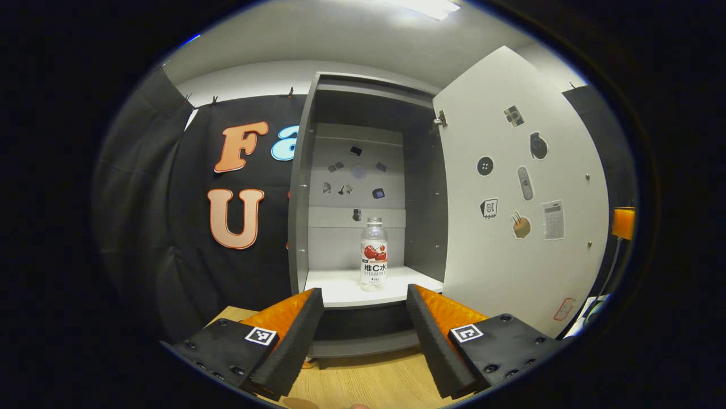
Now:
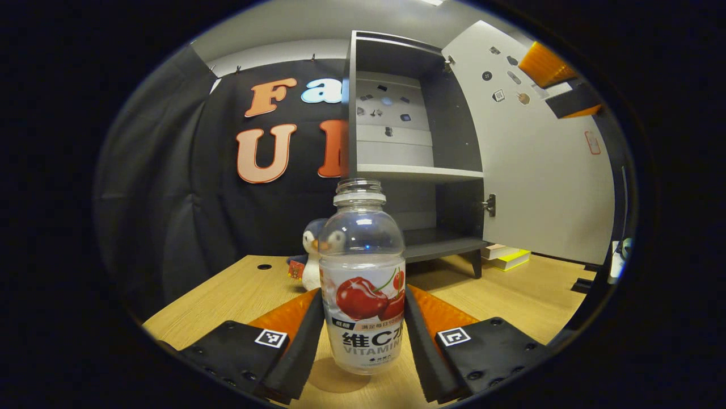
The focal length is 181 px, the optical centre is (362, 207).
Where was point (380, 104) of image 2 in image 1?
[351, 177]
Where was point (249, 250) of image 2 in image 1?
[229, 302]
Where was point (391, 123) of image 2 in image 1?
[361, 203]
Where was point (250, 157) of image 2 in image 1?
[222, 221]
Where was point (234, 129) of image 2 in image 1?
[206, 184]
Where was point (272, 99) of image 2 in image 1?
[242, 151]
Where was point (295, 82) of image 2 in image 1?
[267, 128]
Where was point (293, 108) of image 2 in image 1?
[262, 166]
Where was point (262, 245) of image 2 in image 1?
[239, 301]
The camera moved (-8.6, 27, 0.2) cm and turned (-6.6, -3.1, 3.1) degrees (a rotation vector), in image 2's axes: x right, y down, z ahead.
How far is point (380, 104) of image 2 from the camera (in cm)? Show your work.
Match in image 1: (351, 177)
Lens distortion: too large to triangulate
Estimated depth ≈ 62.0 cm
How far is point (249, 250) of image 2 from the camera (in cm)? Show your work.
Match in image 1: (229, 302)
Lens distortion: too large to triangulate
Estimated depth ≈ 67.6 cm
